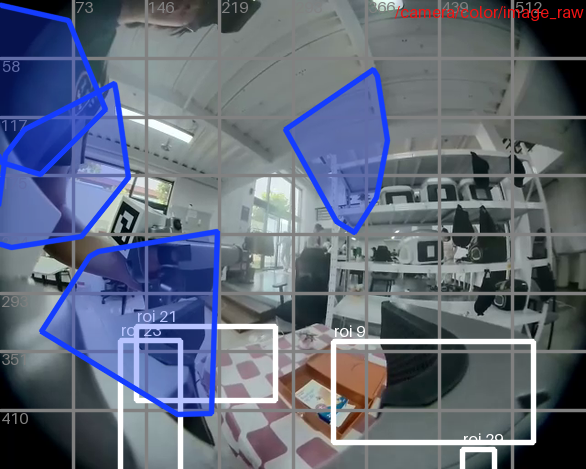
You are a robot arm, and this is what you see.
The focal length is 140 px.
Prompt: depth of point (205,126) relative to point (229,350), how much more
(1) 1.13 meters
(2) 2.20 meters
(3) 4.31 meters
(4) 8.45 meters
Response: (1)

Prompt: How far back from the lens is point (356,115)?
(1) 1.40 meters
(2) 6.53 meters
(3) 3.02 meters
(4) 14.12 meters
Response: (1)

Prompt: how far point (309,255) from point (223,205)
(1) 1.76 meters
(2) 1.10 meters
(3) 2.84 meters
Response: (3)

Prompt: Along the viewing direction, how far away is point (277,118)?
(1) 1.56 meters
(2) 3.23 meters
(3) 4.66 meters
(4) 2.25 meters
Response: (1)

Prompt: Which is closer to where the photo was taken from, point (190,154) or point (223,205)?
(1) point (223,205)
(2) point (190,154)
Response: (2)

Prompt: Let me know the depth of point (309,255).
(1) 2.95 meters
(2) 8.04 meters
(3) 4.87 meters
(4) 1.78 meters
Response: (4)

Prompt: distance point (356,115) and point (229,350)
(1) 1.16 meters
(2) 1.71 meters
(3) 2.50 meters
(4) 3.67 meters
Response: (3)

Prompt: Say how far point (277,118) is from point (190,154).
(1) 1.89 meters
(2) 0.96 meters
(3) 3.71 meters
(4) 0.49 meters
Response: (1)

